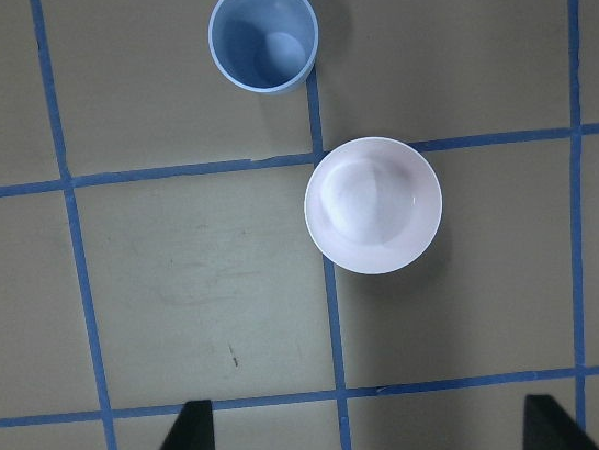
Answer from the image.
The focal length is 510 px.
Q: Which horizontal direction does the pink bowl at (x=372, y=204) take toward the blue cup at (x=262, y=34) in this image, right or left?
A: left
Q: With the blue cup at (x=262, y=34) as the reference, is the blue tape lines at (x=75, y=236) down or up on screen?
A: down
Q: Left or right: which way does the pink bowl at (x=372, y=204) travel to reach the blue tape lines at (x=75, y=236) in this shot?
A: left
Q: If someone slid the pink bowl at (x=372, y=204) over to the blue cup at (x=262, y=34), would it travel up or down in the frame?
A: up
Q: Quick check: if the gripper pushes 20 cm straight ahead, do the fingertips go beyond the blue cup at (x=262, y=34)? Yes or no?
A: no
